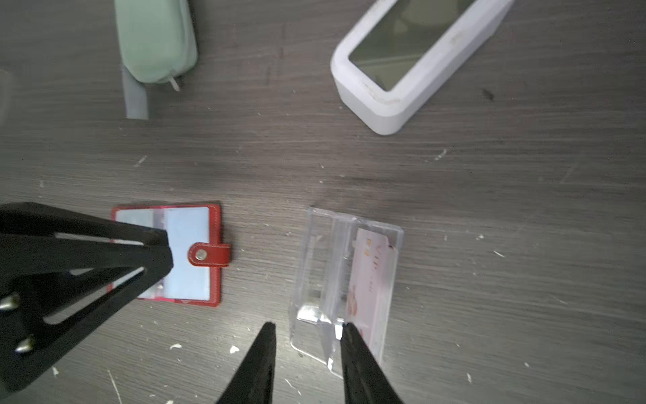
depth of the point at (435,196) (m) ... 0.198
camera depth of the point at (567,201) (m) ... 0.173
the point at (398,120) depth value (m) ... 0.181
viewer distance to the point at (462,333) (m) ... 0.187
